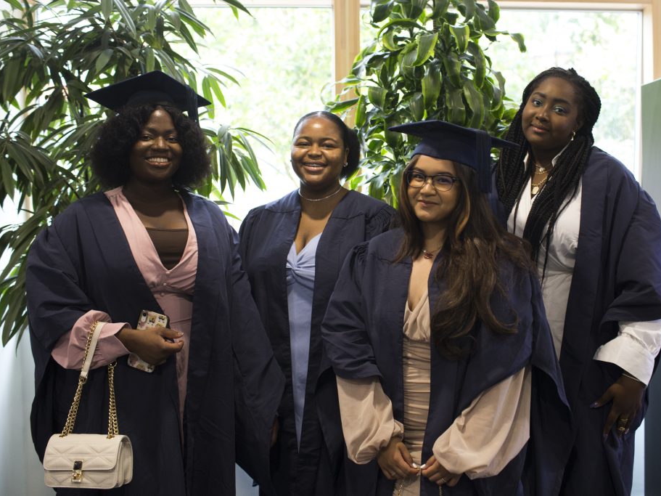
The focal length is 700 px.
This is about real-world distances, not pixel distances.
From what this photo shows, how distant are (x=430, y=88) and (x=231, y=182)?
2.81 feet

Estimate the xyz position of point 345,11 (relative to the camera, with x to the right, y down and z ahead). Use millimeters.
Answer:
(80, -1238, 3687)

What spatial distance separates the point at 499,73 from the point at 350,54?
1020 mm

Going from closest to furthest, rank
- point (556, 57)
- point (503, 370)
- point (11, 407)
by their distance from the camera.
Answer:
point (503, 370) → point (11, 407) → point (556, 57)

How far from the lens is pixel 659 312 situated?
194 centimetres

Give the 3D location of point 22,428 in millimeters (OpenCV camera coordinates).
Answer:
(-1463, 859, 3385)

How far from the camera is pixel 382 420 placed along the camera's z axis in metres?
1.84

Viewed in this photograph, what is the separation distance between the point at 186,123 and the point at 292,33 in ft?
5.83

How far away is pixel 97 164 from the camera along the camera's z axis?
85.4 inches

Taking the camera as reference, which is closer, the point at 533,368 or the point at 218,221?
the point at 533,368

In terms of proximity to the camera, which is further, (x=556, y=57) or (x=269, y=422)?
(x=556, y=57)

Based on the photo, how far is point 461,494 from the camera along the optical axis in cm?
183

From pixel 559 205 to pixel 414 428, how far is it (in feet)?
2.60

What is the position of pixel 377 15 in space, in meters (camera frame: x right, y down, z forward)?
(0.18, -0.91, 2.76)

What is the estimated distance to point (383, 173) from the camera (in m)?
2.91

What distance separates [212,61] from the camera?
12.4ft

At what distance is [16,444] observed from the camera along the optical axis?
10.7ft

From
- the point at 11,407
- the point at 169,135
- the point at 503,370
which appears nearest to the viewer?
the point at 503,370

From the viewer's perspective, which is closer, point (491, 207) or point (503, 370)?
point (503, 370)

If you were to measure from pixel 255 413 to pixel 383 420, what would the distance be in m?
0.55

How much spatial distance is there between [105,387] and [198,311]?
13.1 inches

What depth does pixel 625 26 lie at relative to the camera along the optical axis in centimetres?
386

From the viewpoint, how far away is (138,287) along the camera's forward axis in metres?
2.03
